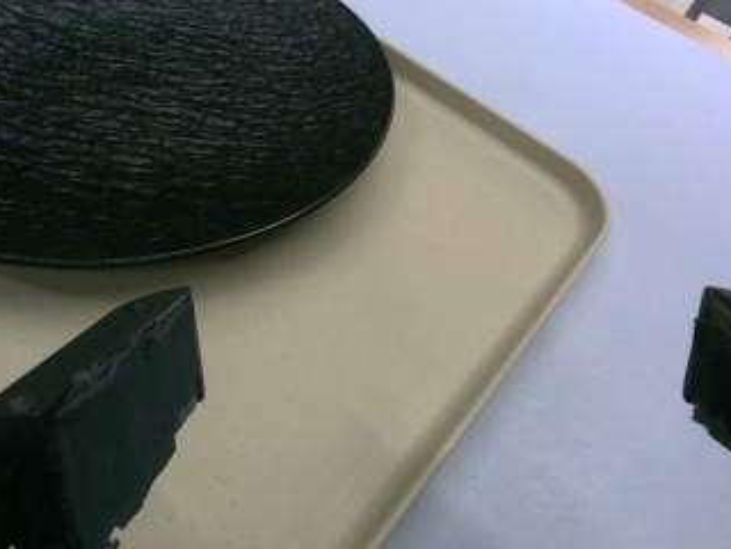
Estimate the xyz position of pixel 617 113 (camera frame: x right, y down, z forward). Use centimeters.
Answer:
(15.0, -9.5, 28.3)

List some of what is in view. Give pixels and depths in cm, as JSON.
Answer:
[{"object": "plate", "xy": [131, 108], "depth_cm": 20.7}]

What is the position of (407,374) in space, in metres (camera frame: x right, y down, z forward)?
(0.014, 0.033, 0.166)

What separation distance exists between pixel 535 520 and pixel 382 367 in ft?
0.217

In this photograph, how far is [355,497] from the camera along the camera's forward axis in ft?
0.464

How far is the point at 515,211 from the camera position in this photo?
21.7cm

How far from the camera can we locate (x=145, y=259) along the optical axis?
14.9cm

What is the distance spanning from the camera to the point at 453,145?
0.237 metres

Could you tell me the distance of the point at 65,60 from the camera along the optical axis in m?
0.218

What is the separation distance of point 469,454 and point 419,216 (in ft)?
0.321

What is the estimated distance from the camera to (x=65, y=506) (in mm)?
59

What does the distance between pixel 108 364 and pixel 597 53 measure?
0.357m

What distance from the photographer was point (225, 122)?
0.680 feet

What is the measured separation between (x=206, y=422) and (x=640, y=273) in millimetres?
185

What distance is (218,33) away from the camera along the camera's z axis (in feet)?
0.793

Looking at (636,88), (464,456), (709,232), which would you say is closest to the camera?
(464,456)

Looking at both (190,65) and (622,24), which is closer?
(190,65)

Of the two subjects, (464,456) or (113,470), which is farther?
(464,456)
